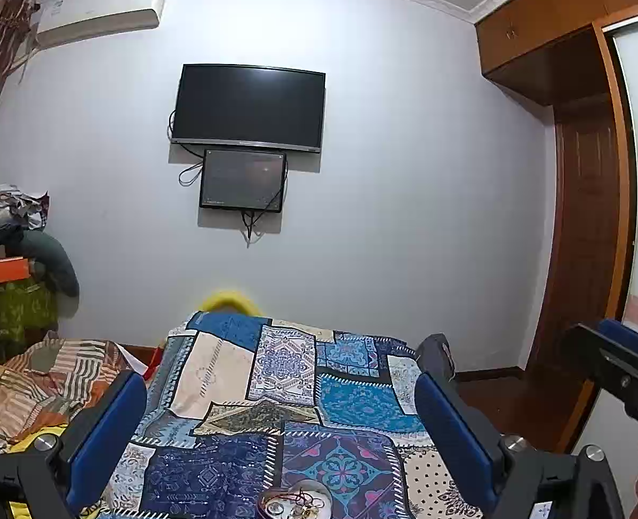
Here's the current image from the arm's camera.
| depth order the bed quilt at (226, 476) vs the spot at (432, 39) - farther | spot at (432, 39) |
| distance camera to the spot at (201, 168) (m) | 1.5 |
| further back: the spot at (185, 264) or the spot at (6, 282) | spot at (185, 264) |
